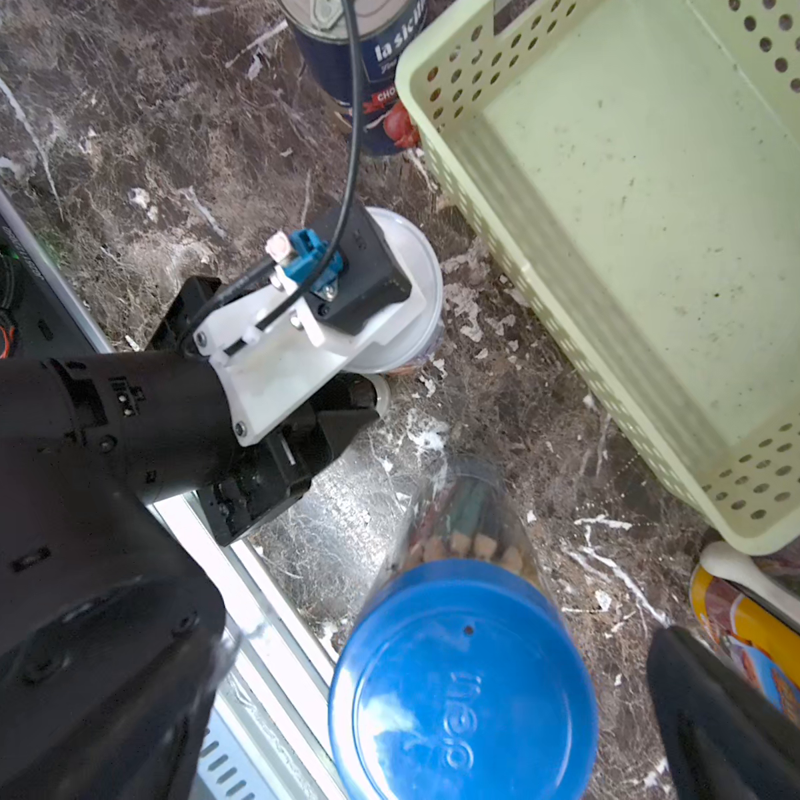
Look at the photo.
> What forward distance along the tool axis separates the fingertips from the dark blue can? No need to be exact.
25 cm
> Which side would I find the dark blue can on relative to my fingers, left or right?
left
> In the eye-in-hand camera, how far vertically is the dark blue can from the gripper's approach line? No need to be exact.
up: 11 cm
